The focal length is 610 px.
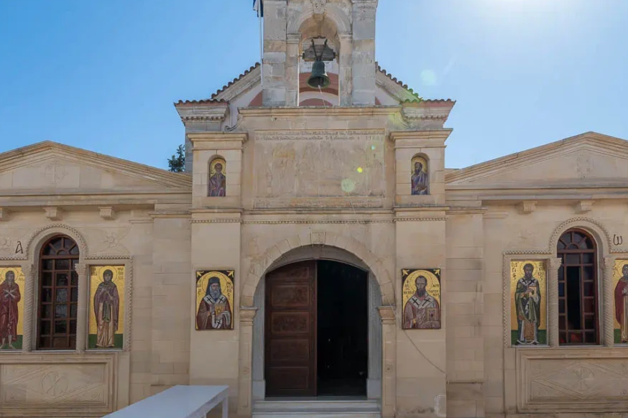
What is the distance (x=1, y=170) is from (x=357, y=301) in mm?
9364

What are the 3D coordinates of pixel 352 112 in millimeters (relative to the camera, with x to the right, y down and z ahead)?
(741, -1865, 11877)

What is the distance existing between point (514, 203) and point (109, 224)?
330 inches

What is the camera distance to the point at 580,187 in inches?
490

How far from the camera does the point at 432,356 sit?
1130 cm

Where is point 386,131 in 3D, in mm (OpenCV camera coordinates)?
(1409, -1507, 11903)

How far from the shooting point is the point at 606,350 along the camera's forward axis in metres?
12.3

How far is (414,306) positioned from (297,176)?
3311 mm

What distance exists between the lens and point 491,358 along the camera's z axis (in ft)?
40.6

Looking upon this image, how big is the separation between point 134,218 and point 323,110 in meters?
4.56

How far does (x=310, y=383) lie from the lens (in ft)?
40.8

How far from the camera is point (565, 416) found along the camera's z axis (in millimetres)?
12252

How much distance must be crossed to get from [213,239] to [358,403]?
4174 mm

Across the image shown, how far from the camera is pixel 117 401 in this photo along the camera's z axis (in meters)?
12.4

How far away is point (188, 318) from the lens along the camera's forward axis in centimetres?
1211

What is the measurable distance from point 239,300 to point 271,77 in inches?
175

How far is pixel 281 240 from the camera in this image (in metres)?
11.7

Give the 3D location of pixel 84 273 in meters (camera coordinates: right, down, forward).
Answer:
(-4.75, 1.33, 12.68)
